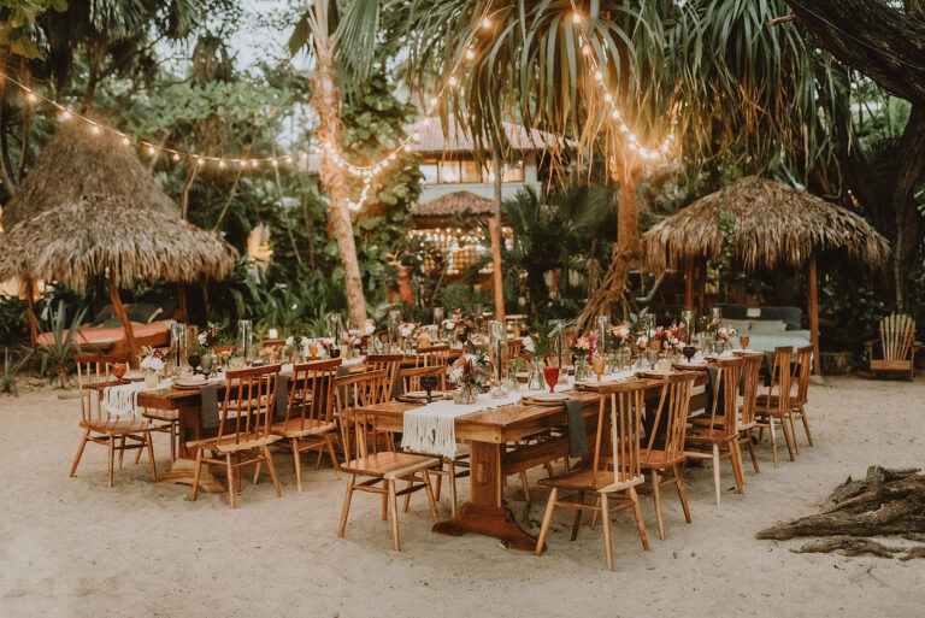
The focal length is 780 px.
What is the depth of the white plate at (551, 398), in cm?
415.2
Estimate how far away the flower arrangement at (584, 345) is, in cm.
482.2
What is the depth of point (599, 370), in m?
4.816
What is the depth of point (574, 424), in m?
3.883
